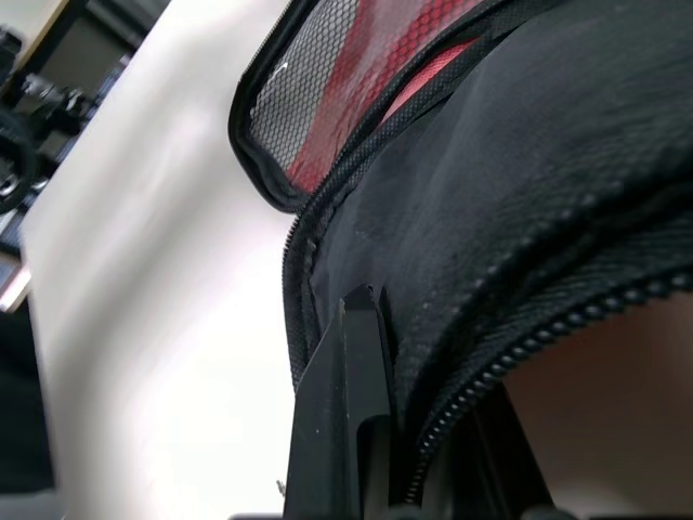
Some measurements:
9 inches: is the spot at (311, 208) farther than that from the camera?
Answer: no
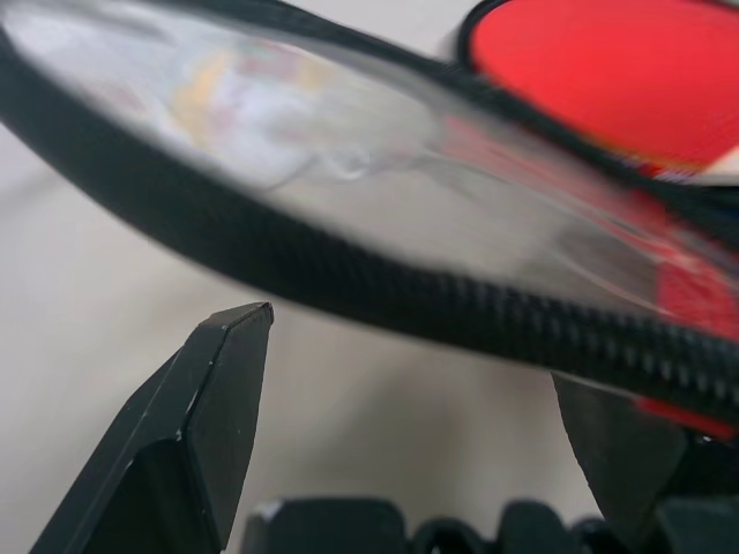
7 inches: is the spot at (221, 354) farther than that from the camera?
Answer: no
